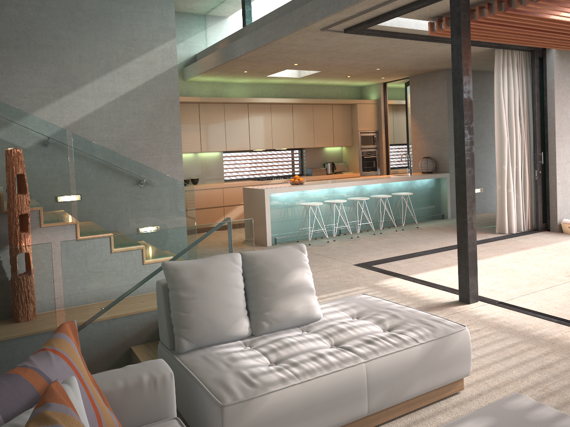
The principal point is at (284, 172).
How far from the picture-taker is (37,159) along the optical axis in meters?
4.87

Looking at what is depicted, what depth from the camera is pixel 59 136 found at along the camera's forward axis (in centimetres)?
497

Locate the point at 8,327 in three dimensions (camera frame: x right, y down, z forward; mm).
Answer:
(-1636, 920, 2906)

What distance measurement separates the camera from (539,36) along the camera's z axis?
623 centimetres

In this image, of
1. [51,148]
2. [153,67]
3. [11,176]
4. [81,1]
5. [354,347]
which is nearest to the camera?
[354,347]

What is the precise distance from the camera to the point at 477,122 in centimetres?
1009

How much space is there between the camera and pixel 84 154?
5.09 meters

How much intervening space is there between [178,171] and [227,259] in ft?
13.9

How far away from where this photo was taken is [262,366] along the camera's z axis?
2482 millimetres

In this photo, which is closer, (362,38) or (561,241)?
(362,38)

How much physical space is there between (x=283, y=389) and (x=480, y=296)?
3.10 m

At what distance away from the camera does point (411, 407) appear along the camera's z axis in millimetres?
2697

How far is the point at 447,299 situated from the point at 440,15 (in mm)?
3166

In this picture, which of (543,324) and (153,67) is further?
(153,67)

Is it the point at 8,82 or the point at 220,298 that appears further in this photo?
the point at 8,82

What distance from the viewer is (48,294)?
3012mm

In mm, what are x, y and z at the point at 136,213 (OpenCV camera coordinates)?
(-1617, 447, 5361)

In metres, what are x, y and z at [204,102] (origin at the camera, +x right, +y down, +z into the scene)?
(-1.55, -1.34, 9.44)

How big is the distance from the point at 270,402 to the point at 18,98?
526 centimetres

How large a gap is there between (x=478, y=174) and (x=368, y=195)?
280 centimetres

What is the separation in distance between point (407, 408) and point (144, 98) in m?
5.30

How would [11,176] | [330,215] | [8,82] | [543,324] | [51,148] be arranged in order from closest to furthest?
[543,324] < [11,176] < [51,148] < [8,82] < [330,215]

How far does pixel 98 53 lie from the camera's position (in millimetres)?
6395
